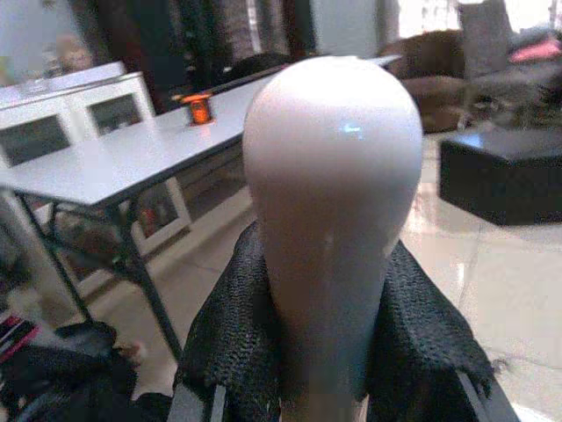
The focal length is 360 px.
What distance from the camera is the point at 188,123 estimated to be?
1.072 meters

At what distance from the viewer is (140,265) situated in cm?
73.5

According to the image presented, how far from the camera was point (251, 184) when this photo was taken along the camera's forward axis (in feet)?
0.199

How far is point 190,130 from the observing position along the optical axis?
964 millimetres

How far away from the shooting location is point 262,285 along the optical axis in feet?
0.217

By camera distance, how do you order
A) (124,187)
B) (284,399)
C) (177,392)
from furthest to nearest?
(124,187) → (284,399) → (177,392)

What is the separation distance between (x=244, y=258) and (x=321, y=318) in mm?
21

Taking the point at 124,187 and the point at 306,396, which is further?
the point at 124,187

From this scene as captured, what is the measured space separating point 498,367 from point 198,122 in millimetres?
993

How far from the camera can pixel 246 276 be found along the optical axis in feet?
0.220

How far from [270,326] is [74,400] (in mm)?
969

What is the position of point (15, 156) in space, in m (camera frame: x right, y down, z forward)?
(-0.903, -0.189, 1.203)

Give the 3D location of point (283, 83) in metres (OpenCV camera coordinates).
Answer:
(0.000, -0.023, 0.064)

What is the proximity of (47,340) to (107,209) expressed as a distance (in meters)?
0.451

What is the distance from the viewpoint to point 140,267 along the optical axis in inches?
28.88

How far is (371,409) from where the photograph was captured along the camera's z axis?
0.229ft

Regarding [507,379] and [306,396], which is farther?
[507,379]

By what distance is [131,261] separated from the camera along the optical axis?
0.727 m

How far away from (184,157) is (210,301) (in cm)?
70.2

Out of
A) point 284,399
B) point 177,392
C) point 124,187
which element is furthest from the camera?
point 124,187

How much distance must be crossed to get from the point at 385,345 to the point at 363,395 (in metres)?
0.018

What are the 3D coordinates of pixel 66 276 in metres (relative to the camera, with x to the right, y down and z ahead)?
(-0.688, 0.205, 1.133)
